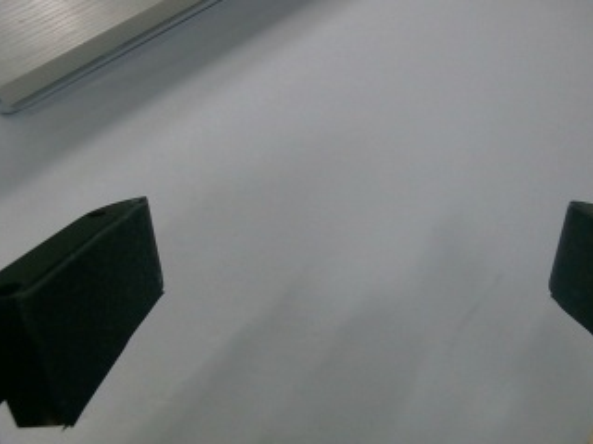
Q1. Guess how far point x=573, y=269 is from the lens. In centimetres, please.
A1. Around 8.0 cm

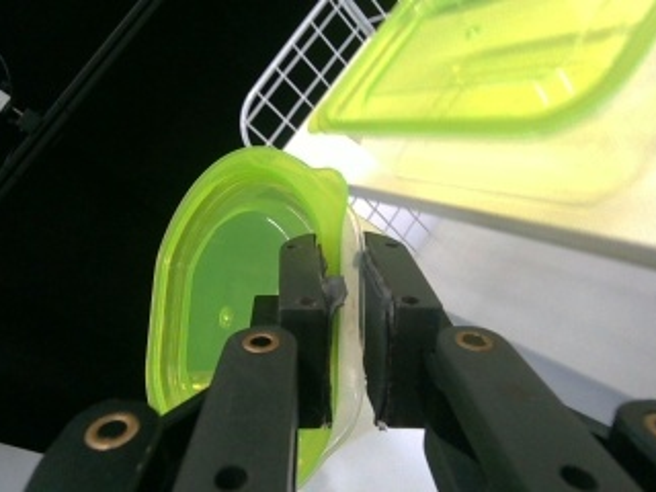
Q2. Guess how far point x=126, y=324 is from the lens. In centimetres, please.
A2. Around 120.0 cm

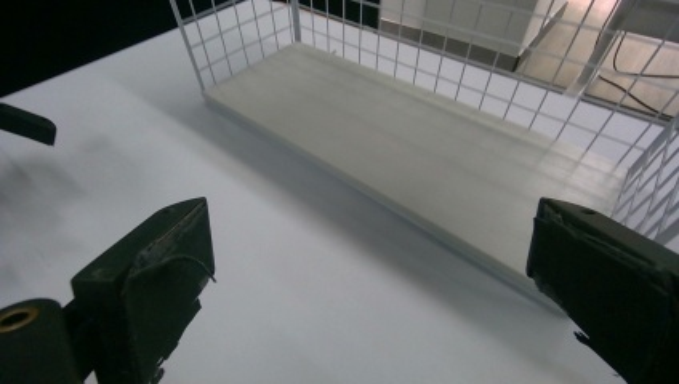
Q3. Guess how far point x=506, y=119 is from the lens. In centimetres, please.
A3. Around 35.6 cm

